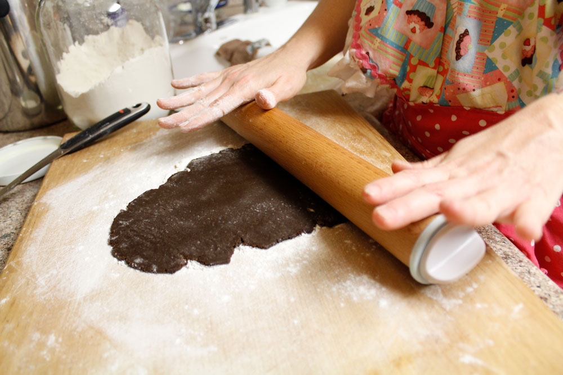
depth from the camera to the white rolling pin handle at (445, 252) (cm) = 39
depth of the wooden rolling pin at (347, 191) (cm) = 46
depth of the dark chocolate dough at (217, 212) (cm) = 50
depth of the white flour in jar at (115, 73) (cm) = 65
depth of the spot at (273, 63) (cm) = 66
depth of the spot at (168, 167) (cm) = 59
